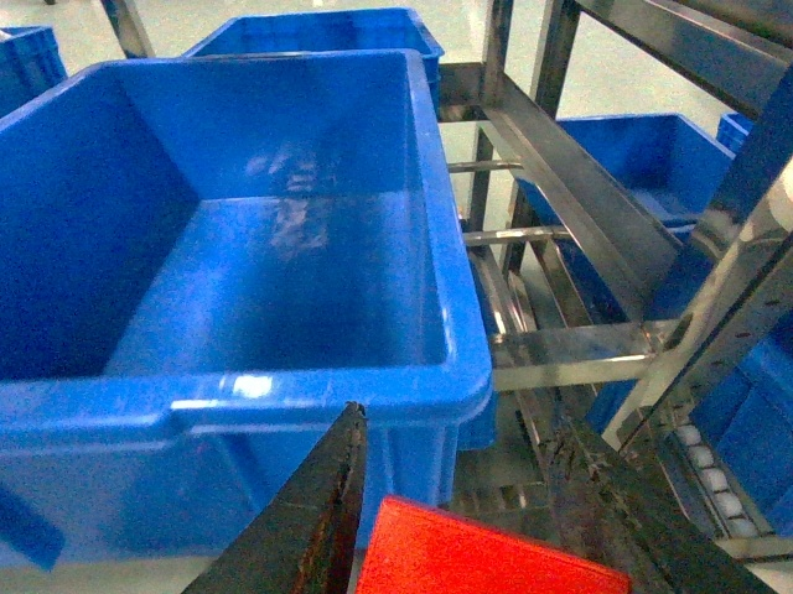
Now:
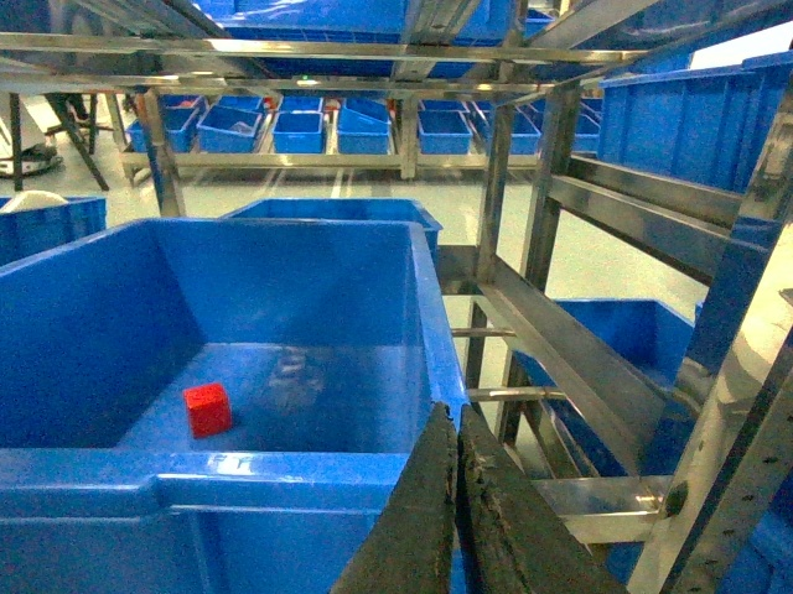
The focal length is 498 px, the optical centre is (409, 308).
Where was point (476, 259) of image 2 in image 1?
[482, 79]
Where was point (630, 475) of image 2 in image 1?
[631, 320]
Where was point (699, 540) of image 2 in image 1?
[689, 372]
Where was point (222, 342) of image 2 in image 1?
[217, 198]
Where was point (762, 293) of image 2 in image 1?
out of view
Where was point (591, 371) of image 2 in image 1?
[602, 212]
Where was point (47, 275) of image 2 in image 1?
[11, 149]
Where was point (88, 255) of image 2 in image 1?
[53, 116]
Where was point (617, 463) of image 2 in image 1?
[621, 308]
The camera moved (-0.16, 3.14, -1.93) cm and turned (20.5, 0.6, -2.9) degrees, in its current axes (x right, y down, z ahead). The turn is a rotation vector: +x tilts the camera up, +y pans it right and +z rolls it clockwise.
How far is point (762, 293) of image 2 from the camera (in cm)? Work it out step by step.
Match in image 1: out of view, so can't triangulate
Depth ≈ 31.8 cm
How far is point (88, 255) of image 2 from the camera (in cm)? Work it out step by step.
Match in image 1: (53, 116)
Lens distortion: small
Corrected for the turn = (53, 116) rotated by (-20.5, -0.6, 2.9) degrees = (77, 286)
Disparity in y = 286 - 255 = 31 px
Pixels from centre = 286 - 308 = -22 px
Depth = (focal length × move down - pixels from centre × move ahead) / disparity = (498 × 3.14 - (-22) × (-1.93)) / 31 = (1563.72 - 42.46) / 31 = 1521.26 / 31 = 49.1 cm
